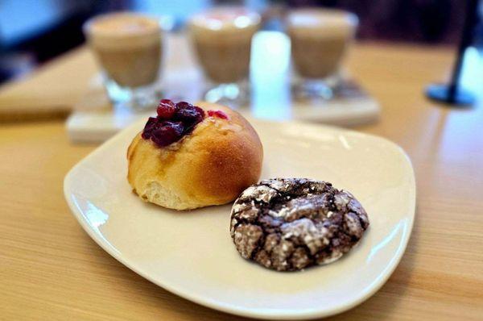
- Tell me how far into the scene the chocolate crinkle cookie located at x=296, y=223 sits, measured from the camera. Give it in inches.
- approx. 14.4 inches
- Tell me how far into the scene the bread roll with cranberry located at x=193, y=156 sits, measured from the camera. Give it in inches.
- approx. 15.9 inches
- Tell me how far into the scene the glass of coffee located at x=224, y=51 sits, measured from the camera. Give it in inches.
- approx. 21.4 inches
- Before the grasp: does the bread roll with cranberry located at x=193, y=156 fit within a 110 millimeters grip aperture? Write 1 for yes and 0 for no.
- 1
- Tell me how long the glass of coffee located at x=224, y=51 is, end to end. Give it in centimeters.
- approx. 8.2 centimeters
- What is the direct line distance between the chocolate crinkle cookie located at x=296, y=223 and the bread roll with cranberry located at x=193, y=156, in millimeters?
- approx. 82 millimeters
